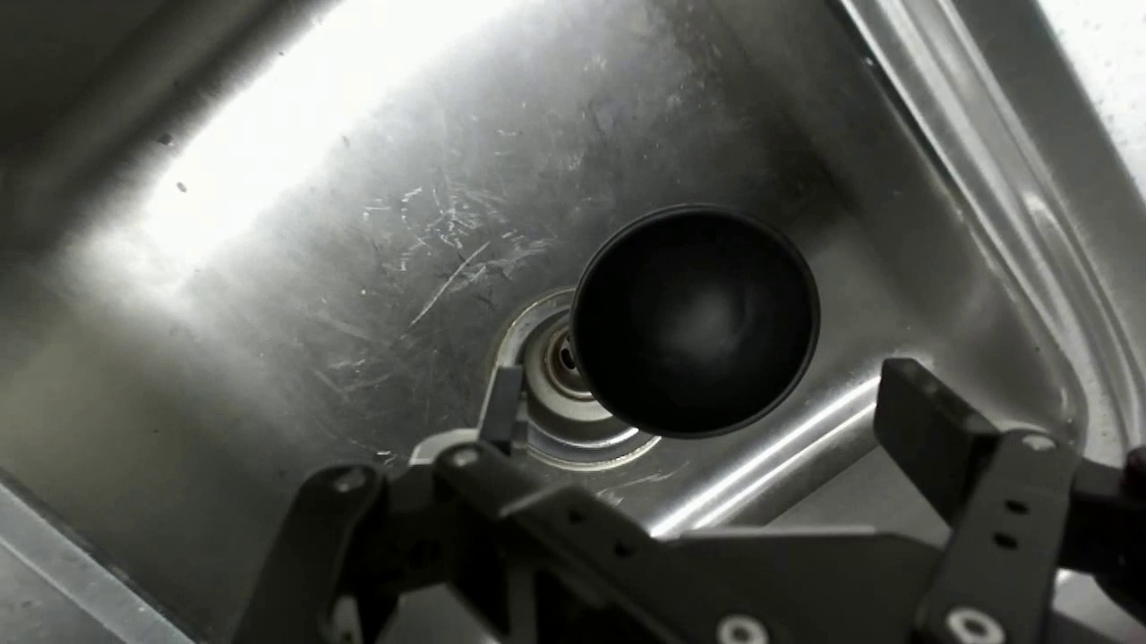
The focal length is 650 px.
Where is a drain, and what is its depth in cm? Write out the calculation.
Pixel: (578, 439)
Edges: (519, 314), (606, 468)
Apparent span = √((606 - 519)² + (468 - 314)²) = 177 px
True span ≈ 11.1 cm
Depth = focal length · true span / apparent span = 650 · 11.1 / 177 = 40.8 cm
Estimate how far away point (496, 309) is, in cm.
37.6
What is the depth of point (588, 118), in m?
0.347
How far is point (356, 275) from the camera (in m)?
0.365
